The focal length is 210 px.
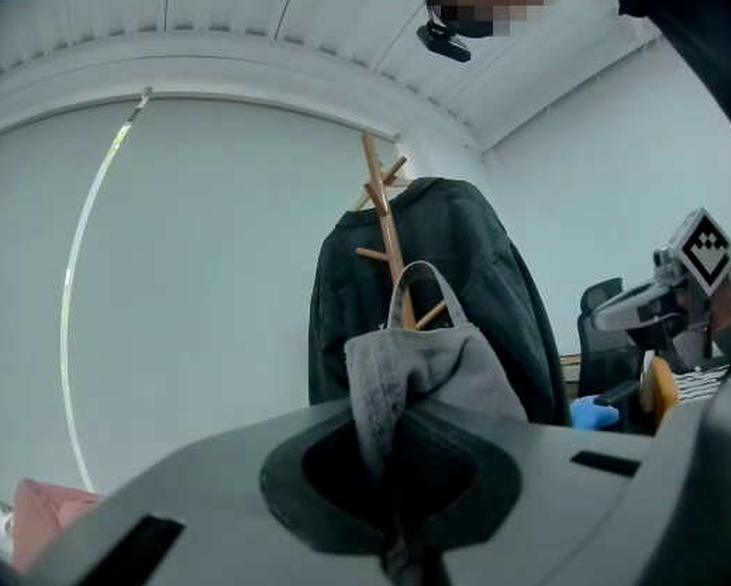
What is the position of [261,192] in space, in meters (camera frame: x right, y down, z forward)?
(-0.505, -0.477, 0.912)

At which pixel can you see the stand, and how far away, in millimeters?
(385, 204), 502 millimeters

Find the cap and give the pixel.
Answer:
(423, 361)

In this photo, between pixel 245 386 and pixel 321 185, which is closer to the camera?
pixel 245 386

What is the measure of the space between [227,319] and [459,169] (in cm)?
183.6

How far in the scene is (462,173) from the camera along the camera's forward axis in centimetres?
146.6

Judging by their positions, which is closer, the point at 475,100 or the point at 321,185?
the point at 321,185

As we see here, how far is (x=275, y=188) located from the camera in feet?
3.111

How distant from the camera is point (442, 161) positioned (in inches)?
53.45

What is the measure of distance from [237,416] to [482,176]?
242.5 centimetres

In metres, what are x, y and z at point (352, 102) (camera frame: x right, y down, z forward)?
(-0.112, -1.335, 1.180)

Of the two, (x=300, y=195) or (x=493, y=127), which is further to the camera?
(x=493, y=127)

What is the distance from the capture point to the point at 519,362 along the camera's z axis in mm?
292

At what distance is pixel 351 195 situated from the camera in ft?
3.794

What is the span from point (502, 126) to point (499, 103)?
23.2 centimetres

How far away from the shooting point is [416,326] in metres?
0.446

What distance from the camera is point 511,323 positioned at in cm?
29.6

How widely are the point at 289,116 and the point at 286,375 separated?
150.6 cm

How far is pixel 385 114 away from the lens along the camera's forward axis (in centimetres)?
130.9
